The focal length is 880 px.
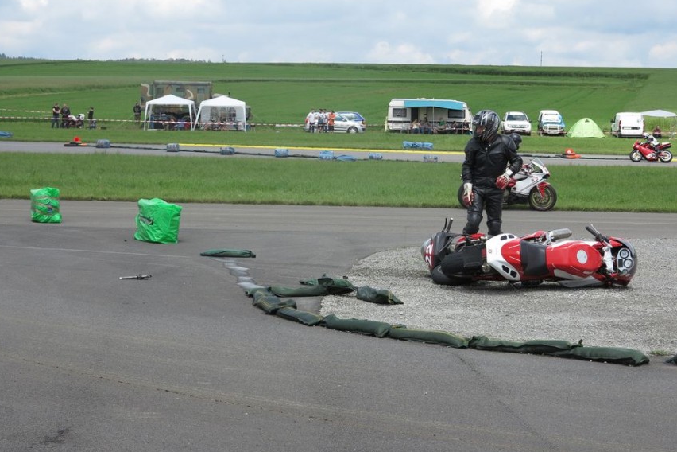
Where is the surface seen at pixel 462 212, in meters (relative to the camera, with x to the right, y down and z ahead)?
(2.75, -0.31, 19.67)

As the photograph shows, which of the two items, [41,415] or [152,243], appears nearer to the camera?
[41,415]

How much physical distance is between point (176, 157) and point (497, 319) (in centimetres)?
2293

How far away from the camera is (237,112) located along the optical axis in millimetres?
52294

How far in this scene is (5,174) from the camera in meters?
25.4

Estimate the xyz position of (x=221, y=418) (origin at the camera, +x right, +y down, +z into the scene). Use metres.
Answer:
(-0.75, 1.22, 5.61)

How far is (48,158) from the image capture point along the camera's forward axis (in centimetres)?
2994

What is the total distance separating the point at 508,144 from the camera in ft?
40.3

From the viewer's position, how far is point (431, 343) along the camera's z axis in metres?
7.64

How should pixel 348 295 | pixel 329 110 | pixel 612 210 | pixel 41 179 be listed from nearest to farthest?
pixel 348 295 < pixel 612 210 < pixel 41 179 < pixel 329 110

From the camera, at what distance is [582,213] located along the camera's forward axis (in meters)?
19.7

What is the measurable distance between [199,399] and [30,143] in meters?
37.7

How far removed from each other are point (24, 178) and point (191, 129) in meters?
26.9

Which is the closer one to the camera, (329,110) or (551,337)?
(551,337)

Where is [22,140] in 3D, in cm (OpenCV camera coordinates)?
(-1514, -409, 4219)

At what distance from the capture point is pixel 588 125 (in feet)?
177

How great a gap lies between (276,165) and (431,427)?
23.4 metres

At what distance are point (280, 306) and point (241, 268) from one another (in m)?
2.95

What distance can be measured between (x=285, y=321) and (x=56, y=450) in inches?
145

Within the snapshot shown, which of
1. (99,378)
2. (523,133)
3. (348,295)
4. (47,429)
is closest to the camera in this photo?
(47,429)

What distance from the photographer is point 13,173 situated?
2582 centimetres

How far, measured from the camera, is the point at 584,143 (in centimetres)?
4600
